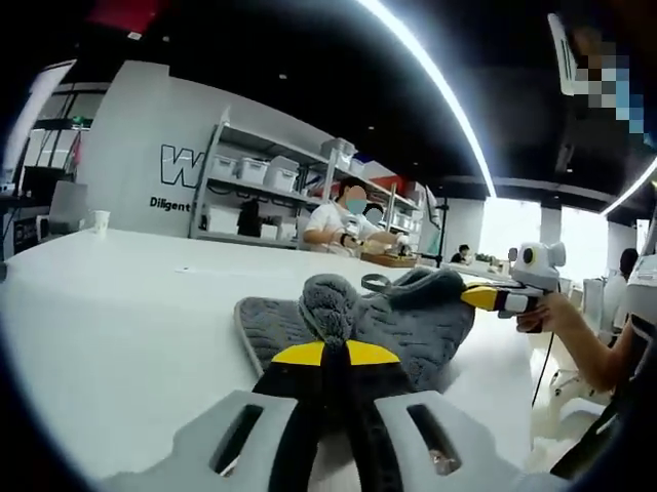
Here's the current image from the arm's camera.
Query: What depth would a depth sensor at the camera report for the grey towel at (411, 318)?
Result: Approximately 0.21 m
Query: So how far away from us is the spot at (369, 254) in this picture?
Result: Approximately 1.44 m
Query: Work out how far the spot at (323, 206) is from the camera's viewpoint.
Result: Approximately 1.74 m
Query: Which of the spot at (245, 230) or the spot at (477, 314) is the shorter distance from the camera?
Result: The spot at (477, 314)
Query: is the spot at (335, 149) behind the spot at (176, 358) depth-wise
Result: Yes
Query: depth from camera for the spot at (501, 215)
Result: Approximately 4.38 m
